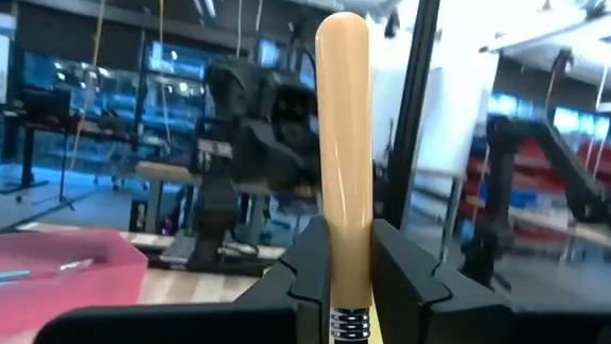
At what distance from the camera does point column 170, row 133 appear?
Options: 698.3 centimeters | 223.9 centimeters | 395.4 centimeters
395.4 centimeters
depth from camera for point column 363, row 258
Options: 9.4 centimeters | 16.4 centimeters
9.4 centimeters
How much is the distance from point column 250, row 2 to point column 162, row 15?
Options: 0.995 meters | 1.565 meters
0.995 meters
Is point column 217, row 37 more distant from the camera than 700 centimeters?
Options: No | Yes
No
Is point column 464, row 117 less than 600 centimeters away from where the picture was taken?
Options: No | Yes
Yes
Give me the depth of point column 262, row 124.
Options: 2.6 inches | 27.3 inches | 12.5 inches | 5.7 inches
12.5 inches
